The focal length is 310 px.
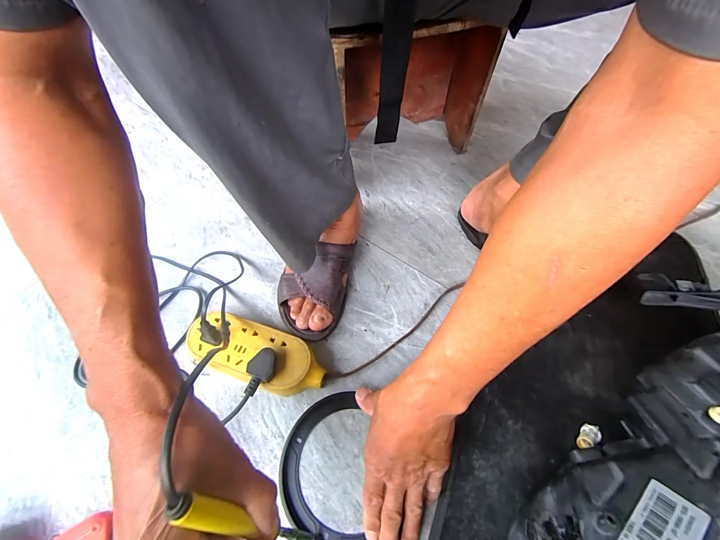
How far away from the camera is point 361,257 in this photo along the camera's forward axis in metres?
0.52

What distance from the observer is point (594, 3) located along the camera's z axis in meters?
0.31

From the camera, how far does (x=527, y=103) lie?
2.477ft

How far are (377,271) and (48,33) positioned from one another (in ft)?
1.35

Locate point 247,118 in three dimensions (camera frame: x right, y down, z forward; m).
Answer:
(-0.078, -0.105, 0.214)

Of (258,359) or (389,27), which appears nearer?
(389,27)

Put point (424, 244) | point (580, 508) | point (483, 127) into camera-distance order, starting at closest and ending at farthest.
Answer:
point (580, 508)
point (424, 244)
point (483, 127)

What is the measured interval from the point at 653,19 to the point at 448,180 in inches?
18.90

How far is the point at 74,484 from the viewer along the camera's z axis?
347 millimetres

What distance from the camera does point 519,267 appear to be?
0.653ft

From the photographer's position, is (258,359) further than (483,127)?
No

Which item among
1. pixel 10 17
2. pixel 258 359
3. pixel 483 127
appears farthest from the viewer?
pixel 483 127

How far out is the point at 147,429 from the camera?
7.49 inches

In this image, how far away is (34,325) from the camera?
44.1 centimetres

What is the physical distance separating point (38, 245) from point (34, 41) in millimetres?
124

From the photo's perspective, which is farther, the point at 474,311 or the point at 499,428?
the point at 499,428

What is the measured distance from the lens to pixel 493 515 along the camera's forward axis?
33.2cm

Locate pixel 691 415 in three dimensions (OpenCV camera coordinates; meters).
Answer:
(0.265, 0.117, 0.247)

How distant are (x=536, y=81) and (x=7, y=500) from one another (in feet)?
4.04

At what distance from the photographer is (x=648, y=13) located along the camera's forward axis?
141 millimetres

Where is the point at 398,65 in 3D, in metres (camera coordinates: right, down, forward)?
(0.042, -0.225, 0.340)

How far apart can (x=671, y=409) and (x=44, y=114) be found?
507 millimetres

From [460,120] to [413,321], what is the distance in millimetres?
421
